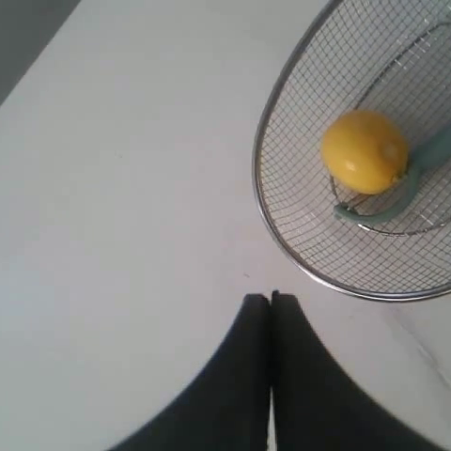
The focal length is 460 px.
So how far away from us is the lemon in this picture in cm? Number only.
31.7
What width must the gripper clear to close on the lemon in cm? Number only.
5.9
